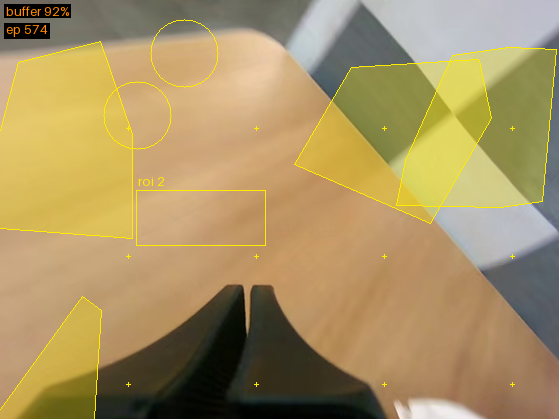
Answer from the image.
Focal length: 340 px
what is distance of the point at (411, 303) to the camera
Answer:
About 0.312 m from the camera.
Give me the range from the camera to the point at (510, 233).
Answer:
The camera is 0.349 m from the point at (510, 233).
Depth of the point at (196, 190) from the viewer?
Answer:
0.266 m, roughly.
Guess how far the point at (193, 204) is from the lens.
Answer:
Approximately 0.258 m.
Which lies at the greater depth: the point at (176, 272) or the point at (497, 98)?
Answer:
The point at (497, 98) lies farther out.
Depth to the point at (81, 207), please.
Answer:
The camera is 0.219 m from the point at (81, 207).
